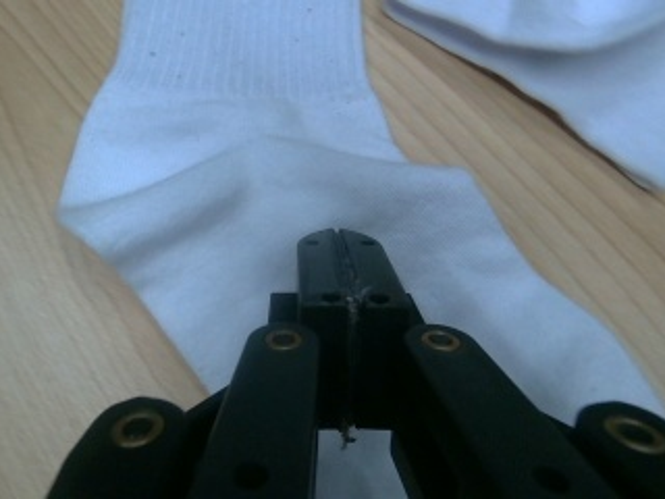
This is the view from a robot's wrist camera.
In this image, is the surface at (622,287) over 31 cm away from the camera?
no
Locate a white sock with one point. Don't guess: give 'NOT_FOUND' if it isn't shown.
(285,196)
